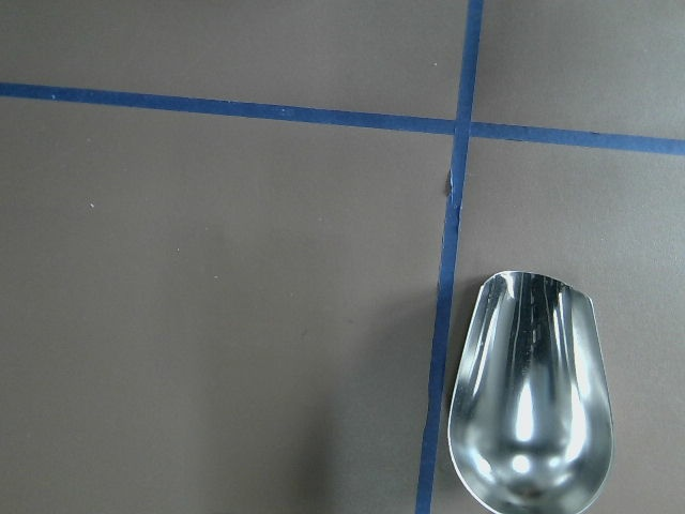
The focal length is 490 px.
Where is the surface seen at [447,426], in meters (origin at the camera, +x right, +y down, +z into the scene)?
(0.071, 0.116, 0.335)

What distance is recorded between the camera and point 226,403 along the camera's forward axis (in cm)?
34.3

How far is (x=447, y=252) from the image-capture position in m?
0.335

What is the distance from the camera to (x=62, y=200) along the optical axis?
34.8 centimetres

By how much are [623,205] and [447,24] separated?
0.170 m

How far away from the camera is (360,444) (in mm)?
339

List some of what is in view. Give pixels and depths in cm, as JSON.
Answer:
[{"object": "metal scoop", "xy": [530, 402], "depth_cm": 31.0}]

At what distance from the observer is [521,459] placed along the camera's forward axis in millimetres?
309

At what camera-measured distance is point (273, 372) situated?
13.45 inches

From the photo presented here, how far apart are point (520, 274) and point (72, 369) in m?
0.316

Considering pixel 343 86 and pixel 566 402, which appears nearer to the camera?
pixel 566 402

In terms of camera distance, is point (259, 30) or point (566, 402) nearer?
point (566, 402)

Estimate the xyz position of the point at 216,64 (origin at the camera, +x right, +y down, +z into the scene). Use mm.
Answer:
(-87, -132, 343)

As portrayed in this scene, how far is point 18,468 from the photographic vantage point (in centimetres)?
35.0

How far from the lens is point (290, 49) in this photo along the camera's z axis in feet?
1.115

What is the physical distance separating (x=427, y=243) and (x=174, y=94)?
20.4cm

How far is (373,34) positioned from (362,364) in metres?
0.226
